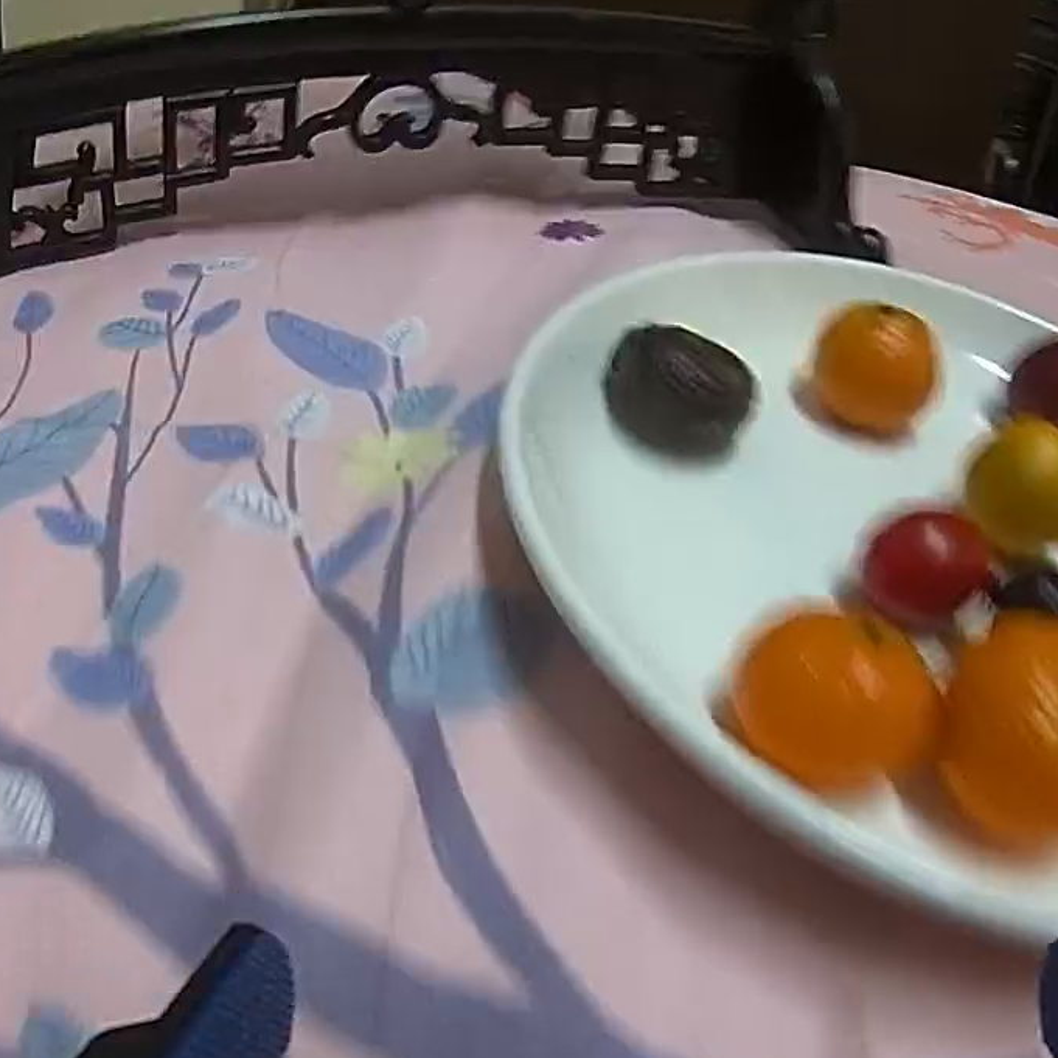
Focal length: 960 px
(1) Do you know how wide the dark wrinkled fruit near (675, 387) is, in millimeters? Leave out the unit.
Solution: 39
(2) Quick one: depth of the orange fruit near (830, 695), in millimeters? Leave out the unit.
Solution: 169
